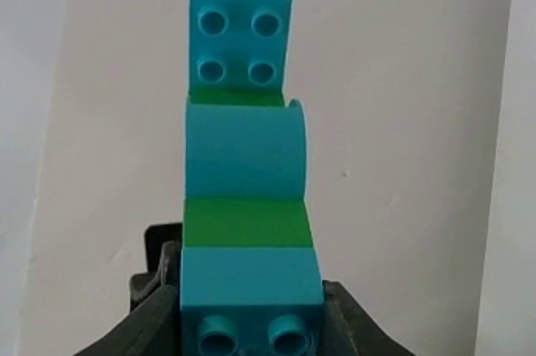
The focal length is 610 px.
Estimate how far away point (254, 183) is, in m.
0.16
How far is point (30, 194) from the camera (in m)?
0.81
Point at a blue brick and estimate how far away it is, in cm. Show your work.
Pixel: (239, 11)
Opposite edges: (189, 29), (286, 32)
Apparent size = sqrt((286 - 189)^2 + (32 - 29)^2) = 97 px
True size ≈ 2.7 cm
Depth = focal length * true size / apparent size = 610 * 2.7 / 97 = 17.0 cm
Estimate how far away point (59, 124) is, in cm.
76.3
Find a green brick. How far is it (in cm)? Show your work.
Pixel: (216, 220)
Opposite edges: (183, 222), (309, 222)
Apparent size = 309 - 183 = 126 px
True size ≈ 3.1 cm
Depth = focal length * true size / apparent size = 610 * 3.1 / 126 = 15.0 cm
